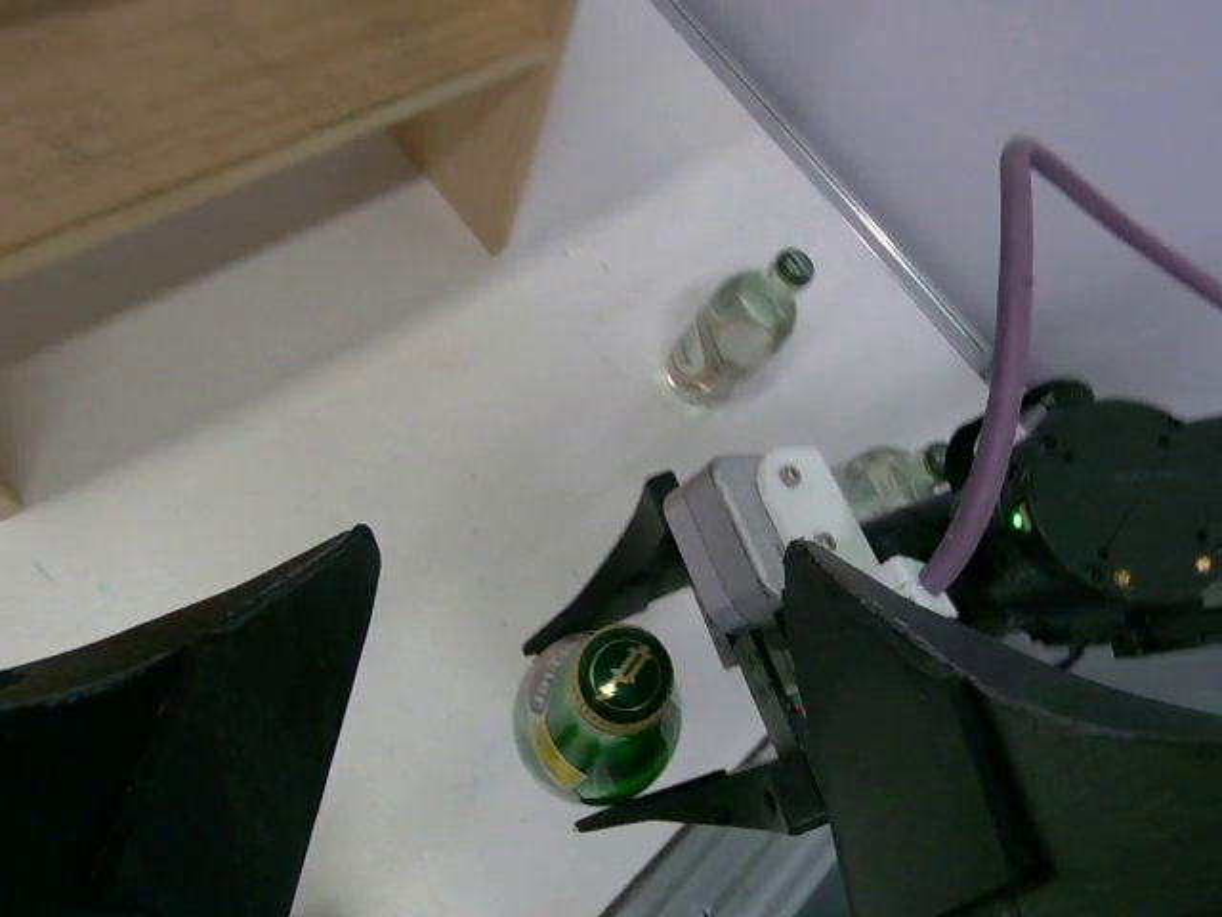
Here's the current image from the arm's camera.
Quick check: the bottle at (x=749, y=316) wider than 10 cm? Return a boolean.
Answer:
False
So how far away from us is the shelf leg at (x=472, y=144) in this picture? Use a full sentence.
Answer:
The scene depth at the shelf leg at (x=472, y=144) is 55.3 cm.
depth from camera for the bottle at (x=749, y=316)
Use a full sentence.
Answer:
The scene depth at the bottle at (x=749, y=316) is 52.2 cm.
